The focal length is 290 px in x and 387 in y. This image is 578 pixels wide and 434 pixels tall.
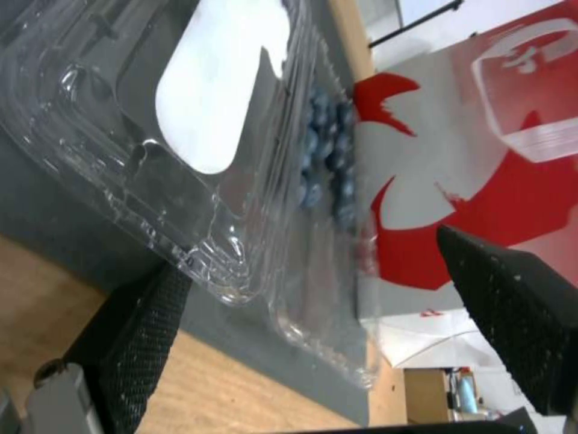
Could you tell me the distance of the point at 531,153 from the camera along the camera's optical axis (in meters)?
0.246

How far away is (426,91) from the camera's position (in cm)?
37.6

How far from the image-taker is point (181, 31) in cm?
13.7

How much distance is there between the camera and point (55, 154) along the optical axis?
8.7 centimetres

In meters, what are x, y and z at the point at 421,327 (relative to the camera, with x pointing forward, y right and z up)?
(0.320, 0.147, -0.087)

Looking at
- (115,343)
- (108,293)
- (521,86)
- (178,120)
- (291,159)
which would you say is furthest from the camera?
(521,86)

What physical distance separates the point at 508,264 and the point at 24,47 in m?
0.149

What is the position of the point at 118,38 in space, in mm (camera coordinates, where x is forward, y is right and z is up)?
(110, -64, 52)

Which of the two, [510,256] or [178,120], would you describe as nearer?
[510,256]

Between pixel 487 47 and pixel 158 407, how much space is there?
1.454 feet

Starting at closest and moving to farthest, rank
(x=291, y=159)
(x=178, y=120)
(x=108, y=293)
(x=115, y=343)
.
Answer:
(x=115, y=343) < (x=108, y=293) < (x=178, y=120) < (x=291, y=159)

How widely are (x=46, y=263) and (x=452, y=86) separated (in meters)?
0.410

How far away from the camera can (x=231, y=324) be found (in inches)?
5.77

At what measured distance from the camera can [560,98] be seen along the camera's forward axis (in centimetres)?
28.0

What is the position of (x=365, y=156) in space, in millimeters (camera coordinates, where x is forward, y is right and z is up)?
(394, 104, 65)

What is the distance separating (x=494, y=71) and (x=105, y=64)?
0.378 meters

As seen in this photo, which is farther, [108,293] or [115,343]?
[108,293]

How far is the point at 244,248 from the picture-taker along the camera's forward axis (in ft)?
0.518

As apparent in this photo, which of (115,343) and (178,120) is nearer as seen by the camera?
(115,343)

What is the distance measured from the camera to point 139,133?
11.3 cm

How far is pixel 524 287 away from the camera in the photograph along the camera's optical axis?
7.7 cm

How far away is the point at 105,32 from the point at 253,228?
0.094 metres

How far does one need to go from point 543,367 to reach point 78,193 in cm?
13.4
